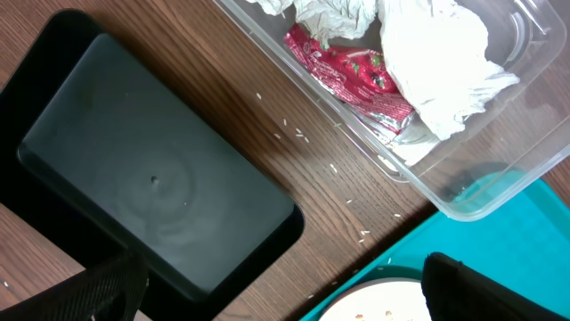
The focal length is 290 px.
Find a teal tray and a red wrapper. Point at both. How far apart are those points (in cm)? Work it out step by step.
Teal tray: pixel (511, 245), depth ≈ 29.1 cm
Red wrapper: pixel (347, 69), depth ≈ 23.5 cm
Gap across the image ≈ 24.0 cm
Depth gap = 29.1 - 23.5 = 5.6 cm
Distance = √(gap across the image² + depth gap²) = √(24.0² + 5.6²) = 24.6 cm
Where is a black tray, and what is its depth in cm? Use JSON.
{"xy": [48, 201], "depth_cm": 29.5}
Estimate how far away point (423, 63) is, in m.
0.225
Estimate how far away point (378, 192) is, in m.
0.288
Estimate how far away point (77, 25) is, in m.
0.254
